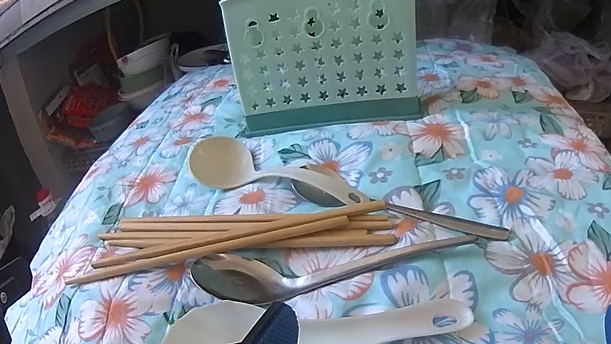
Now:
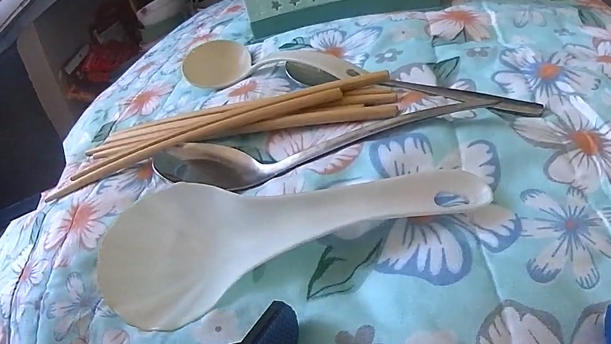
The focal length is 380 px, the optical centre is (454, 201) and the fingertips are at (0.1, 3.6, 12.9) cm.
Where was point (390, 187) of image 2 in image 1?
[401, 315]
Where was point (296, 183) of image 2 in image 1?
[326, 307]
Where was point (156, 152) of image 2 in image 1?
[184, 258]
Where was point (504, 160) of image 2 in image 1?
[480, 286]
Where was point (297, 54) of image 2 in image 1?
[301, 171]
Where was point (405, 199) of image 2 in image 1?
[412, 323]
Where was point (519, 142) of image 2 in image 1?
[491, 271]
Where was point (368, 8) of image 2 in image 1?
[355, 114]
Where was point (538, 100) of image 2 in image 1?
[505, 224]
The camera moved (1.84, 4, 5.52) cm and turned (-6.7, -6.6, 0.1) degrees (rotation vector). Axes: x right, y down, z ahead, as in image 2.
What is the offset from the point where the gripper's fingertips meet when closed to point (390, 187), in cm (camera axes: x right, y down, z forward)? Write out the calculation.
Same point in image 1: (401, 315)
Lens distortion: too large to triangulate
Depth by eye ≈ 13.9 cm
Right of the camera = (x - centre x) × depth / focal length = (390 - 454) × 13.9 / 380 = -2.3 cm
Down from the camera = (y - centre y) × depth / focal length = (187 - 201) × 13.9 / 380 = -0.5 cm
From the fingertips = (right, down, depth) - fingertips = (-2.3, -0.5, 13.9) - (0.1, 3.6, 12.9) = (-2.4, -4.1, 1.0) cm
Between the fingers? no
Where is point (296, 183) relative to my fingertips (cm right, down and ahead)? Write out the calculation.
Same point in image 1: (326, 307)
Lens distortion: small
Corrected for the turn = (326, 307) rotated by (6.7, 6.6, -0.1) degrees = (376, 258)
Disparity in x = 376 - 296 = 80 px
Pixels from centre = 376 - 454 = -78 px
Depth = (focal length × move right - pixels from centre × move ahead) / disparity = (380 × 1.84 - (-78) × 5.52) / 80 = (699.2 - (-430.56)) / 80 = 1129.76 / 80 = 14.1 cm
Right of the camera ≈ -6.2 cm
Down from the camera ≈ -0.7 cm
From the fingertips = (right, down, depth) - fingertips = (-6.2, -0.7, 14.1) - (0.1, 3.6, 12.9) = (-6.3, -4.3, 1.2) cm
Between the fingers? no
